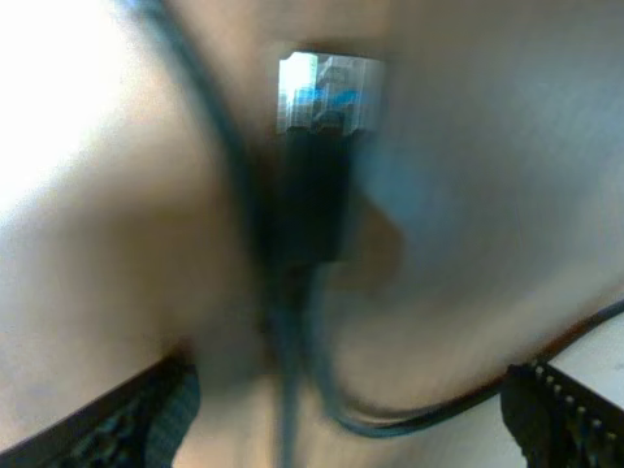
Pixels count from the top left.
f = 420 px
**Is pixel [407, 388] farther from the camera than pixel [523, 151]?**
yes

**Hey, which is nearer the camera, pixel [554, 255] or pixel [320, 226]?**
pixel [320, 226]

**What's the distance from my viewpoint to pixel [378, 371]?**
~12.3 centimeters

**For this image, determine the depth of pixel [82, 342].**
~9.0 centimeters

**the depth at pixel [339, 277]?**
~10.1 centimeters

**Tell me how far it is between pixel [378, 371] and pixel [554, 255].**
~6.4 centimeters

